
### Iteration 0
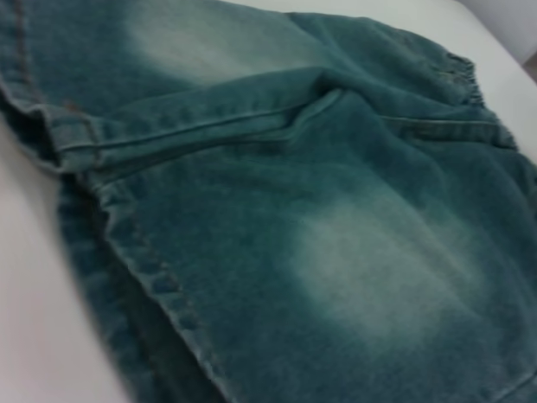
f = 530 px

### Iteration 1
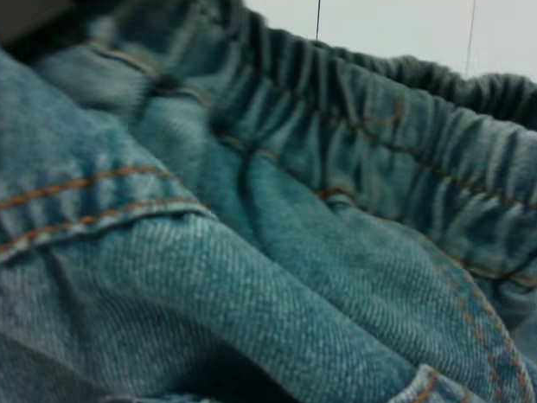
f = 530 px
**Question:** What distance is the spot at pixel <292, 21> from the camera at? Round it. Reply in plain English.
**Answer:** The distance from the camera to the spot at pixel <292, 21> is 1.15 m.

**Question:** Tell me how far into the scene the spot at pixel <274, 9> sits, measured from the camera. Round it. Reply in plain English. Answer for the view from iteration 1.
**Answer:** The photo places the spot at pixel <274, 9> at a depth of 1.12 m.

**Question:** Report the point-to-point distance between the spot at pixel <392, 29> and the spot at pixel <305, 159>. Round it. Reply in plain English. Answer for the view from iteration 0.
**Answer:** Going straight from the spot at pixel <392, 29> to the spot at pixel <305, 159> covers 0.26 m.

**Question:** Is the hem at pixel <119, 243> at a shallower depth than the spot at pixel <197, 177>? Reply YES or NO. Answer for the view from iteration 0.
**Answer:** YES.

